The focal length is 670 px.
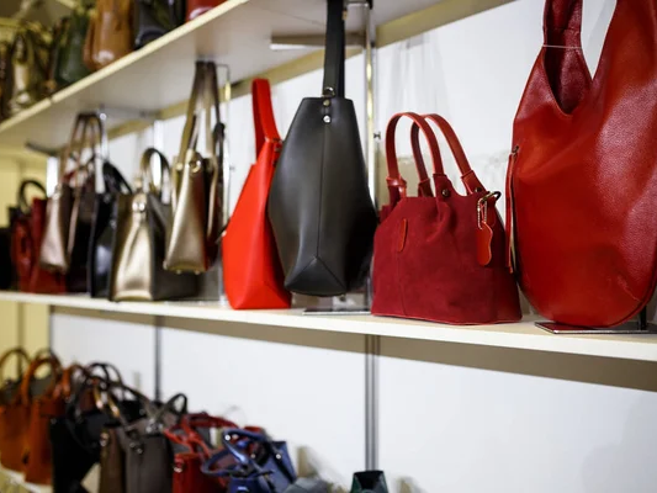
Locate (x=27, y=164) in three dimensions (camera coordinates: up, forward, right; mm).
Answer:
(596, 4858, -2186)

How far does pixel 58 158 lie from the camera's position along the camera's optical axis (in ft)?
9.59

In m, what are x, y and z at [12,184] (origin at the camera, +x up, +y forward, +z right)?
(0.44, 4.78, -2.26)

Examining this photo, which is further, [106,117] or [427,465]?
[106,117]

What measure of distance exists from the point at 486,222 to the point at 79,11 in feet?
5.64

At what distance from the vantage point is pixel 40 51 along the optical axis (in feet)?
7.85

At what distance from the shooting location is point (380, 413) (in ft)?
4.78

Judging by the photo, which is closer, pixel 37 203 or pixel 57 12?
pixel 37 203

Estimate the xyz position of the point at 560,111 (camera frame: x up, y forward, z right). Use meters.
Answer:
(0.18, 0.88, 0.31)

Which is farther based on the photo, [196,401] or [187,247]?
[196,401]

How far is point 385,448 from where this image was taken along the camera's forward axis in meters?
1.44

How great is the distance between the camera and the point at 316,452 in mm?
1620

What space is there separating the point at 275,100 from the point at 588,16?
89 cm

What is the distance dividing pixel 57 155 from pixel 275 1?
1.97 m

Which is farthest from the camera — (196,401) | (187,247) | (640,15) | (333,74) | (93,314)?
(93,314)

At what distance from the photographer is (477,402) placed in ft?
4.15

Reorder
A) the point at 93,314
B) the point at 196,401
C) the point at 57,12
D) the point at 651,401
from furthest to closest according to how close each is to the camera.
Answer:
1. the point at 57,12
2. the point at 93,314
3. the point at 196,401
4. the point at 651,401

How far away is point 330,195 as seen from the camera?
1.16 metres

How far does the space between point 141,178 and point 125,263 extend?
225 mm

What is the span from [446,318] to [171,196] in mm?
846

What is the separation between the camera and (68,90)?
1.98 m

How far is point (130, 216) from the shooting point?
170 centimetres

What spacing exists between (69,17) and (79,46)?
0.21 metres
